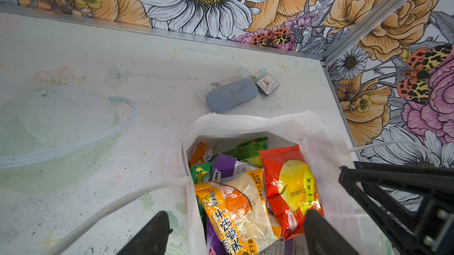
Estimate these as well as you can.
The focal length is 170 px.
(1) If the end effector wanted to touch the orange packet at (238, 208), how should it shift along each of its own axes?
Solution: Right: 2 mm; down: 68 mm; forward: 62 mm.
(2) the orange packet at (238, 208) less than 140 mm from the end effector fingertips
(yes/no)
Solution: Yes.
